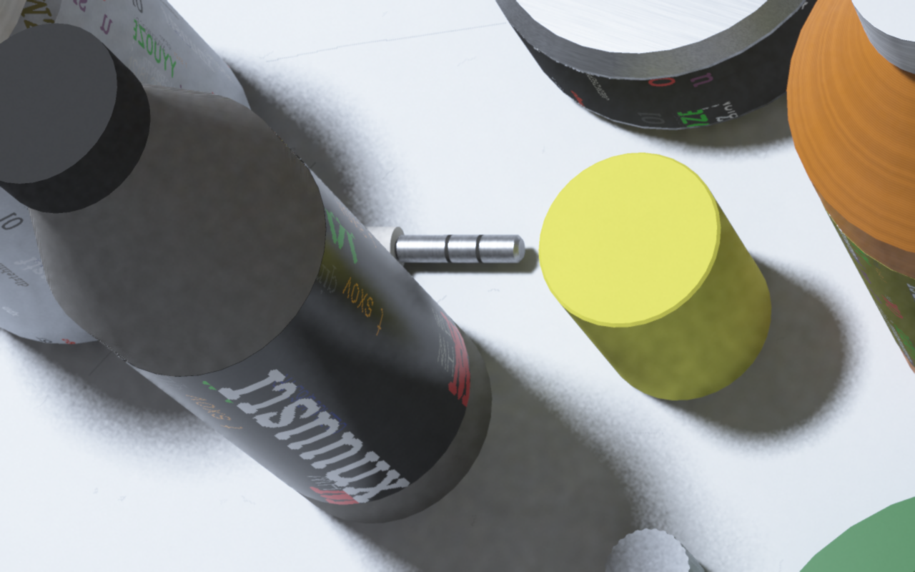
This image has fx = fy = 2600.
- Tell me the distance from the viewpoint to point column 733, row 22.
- 55.3 cm.
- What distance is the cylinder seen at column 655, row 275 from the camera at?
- 52.4 cm.
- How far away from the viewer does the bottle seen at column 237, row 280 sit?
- 47.0 cm.
